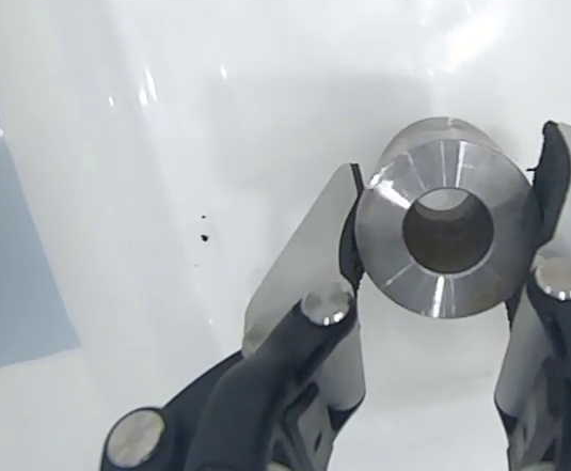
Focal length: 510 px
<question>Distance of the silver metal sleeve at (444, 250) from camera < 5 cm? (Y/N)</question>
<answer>N</answer>
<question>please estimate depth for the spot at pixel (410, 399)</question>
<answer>around 17.7 cm</answer>
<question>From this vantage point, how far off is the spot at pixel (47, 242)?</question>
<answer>around 19.0 cm</answer>
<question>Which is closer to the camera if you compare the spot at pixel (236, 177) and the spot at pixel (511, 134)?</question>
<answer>the spot at pixel (511, 134)</answer>
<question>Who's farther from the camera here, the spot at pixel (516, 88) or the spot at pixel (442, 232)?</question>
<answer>the spot at pixel (516, 88)</answer>
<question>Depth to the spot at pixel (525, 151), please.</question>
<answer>around 14.1 cm</answer>
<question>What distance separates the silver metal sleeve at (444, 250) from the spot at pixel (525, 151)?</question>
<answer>around 5.9 cm</answer>
